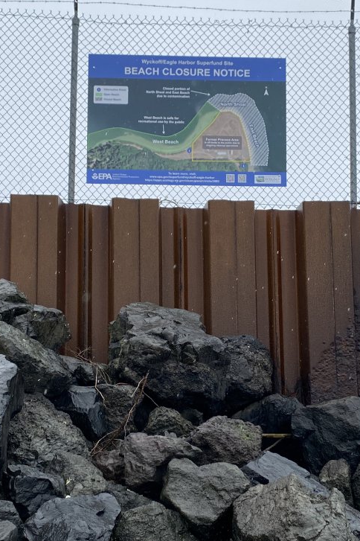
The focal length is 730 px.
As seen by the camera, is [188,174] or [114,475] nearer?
[114,475]

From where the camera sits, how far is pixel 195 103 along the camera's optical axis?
659 cm

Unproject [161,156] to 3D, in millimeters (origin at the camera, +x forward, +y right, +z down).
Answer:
(6478, -166, -1000)

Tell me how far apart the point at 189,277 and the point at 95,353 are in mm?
1080

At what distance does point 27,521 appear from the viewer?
12.6ft

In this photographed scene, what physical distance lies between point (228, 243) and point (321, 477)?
7.79 feet

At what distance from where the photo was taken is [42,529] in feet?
12.5

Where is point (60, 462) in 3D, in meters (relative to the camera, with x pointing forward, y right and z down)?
(4.55, -0.75, 1.20)

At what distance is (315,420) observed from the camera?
5.51 meters

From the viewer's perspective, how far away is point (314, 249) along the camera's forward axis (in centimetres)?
663

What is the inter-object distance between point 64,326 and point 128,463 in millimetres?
1611

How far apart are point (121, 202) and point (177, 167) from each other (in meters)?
0.60

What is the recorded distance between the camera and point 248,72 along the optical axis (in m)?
6.60

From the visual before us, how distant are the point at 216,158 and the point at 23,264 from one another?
1.94 metres

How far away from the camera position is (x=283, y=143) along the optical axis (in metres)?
6.51

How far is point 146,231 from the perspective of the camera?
6.62 metres

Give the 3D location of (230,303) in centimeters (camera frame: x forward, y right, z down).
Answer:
(653, 45, 29)

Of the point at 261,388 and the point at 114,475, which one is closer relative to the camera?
the point at 114,475

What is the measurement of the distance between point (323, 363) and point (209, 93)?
2.61 metres

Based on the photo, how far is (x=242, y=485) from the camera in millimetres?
4334
